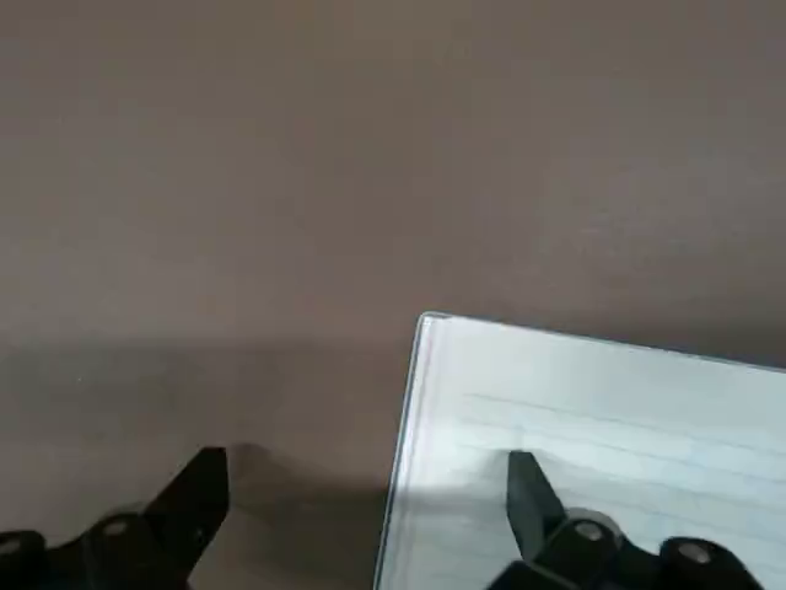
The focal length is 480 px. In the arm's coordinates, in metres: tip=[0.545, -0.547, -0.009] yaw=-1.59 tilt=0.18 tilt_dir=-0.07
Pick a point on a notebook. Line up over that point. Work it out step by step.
Notebook: pixel (665, 441)
Going straight down, the gripper lands at: (369, 456)
Gap right in the image ≈ 0.088 m
Gap up in the image ≈ 0.009 m
Image right, in the arm's axes = (cos(yaw), sin(yaw)) = (cos(-1.59), sin(-1.59)) = (-0.019, -1.000)
Image up, in the arm's axes = (-sin(yaw), cos(yaw)) = (1.000, -0.019)
Move = gap right · image right + gap up · image up = 0.088 · (-0.019, -1.000) + 0.009 · (1.000, -0.019) = (0.007, -0.088) m
Target = tip + move = (0.545, -0.547) + (0.007, -0.088) = (0.552, -0.635) m
Distance to move = √(0.007² + (-0.088)²) = 0.088 m
Lined up before moving (within 0.02 m)? 0.088 ≥ 0.02, so no
